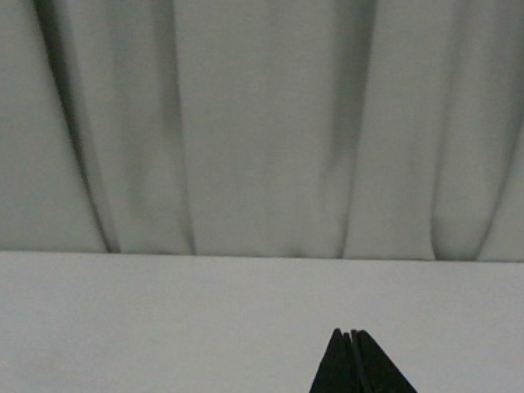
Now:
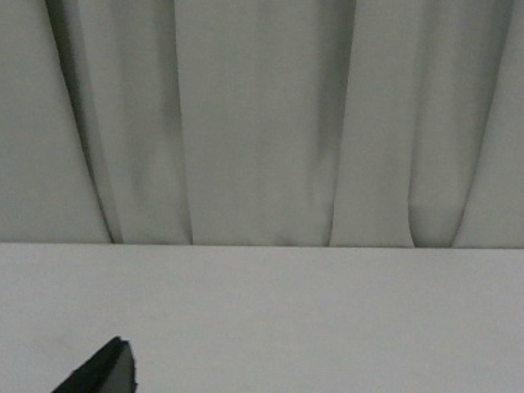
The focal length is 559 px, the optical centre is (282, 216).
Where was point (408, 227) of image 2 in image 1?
[430, 239]
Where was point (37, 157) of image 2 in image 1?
[24, 161]
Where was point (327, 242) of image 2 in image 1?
[341, 254]
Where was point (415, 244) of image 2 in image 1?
[437, 256]
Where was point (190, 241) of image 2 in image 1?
[193, 251]
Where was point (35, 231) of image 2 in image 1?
[25, 239]
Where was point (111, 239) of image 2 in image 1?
[106, 248]
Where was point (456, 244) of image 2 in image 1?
[481, 257]
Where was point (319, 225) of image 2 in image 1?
[332, 236]
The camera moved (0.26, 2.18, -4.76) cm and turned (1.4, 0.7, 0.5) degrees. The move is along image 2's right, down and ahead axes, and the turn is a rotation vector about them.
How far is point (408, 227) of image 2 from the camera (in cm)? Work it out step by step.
In image 1: (430, 239)
Lens distortion: small
Without the rotation = (430, 239) rotated by (-1.4, -0.7, -0.5) degrees = (423, 251)
Disparity in y = 251 - 227 = 24 px
Pixels from centre = 251 - 216 = 35 px
Depth = (focal length · move down - pixels from centre · move ahead) / disparity = (559 · 2.18 - 35 · (-4.76)) / 24 = (1218.62 - (-166.6)) / 24 = 1385.22 / 24 = 57.7 cm
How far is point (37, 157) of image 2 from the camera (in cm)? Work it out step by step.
In image 1: (24, 161)
Lens distortion: small
Without the rotation = (24, 161) rotated by (-1.4, -0.7, -0.5) degrees = (16, 177)
Disparity in x = 16 - 37 = -21 px
Pixels from centre = 16 - 282 = -266 px
Depth = (focal length · move right - pixels from centre · move ahead) / disparity = (559 · 0.26 - (-266) · (-4.76)) / (-21) = (145.34 - 1266.16) / (-21) = -1120.82 / (-21) = 53.4 cm
